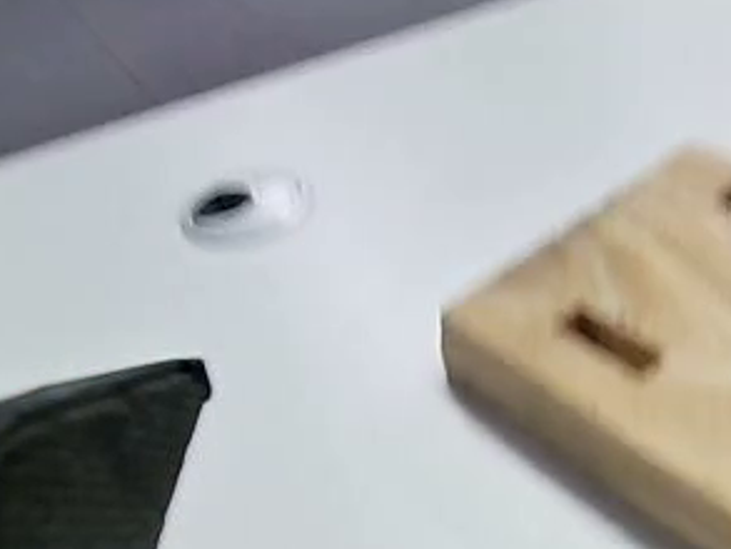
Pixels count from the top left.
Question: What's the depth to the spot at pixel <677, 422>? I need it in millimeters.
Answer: 182 mm

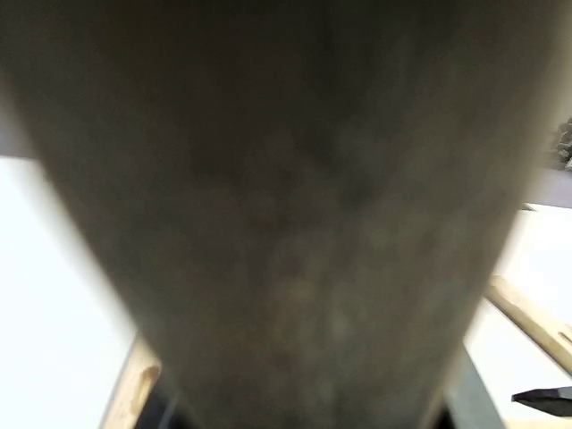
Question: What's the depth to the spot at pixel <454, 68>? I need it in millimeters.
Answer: 40 mm

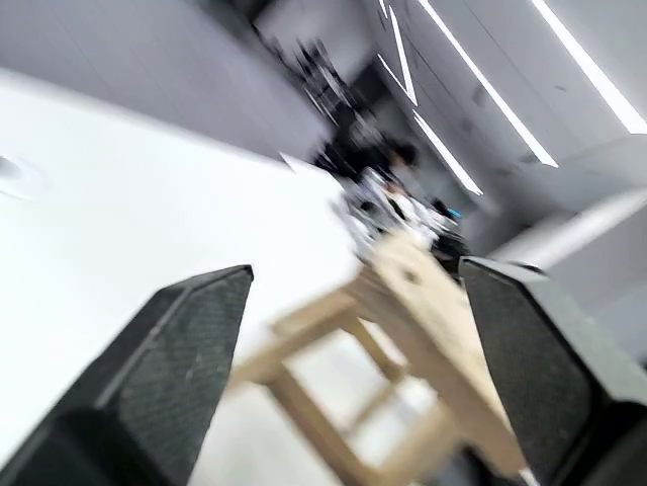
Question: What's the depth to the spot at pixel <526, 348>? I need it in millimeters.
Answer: 66 mm

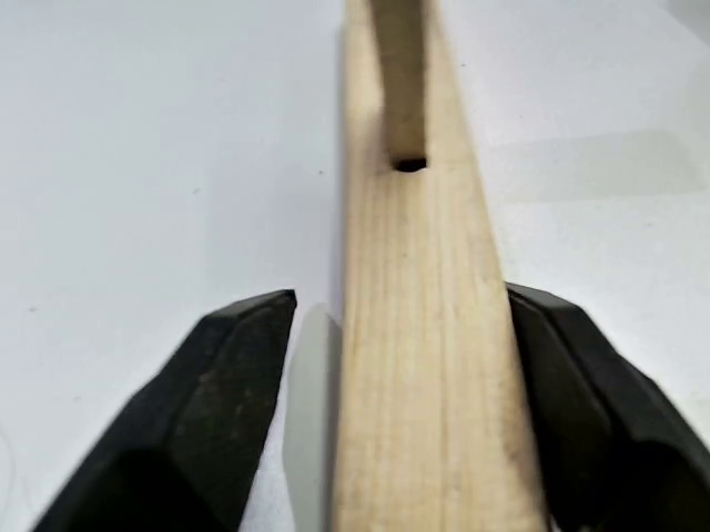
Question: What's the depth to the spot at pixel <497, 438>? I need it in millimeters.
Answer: 67 mm

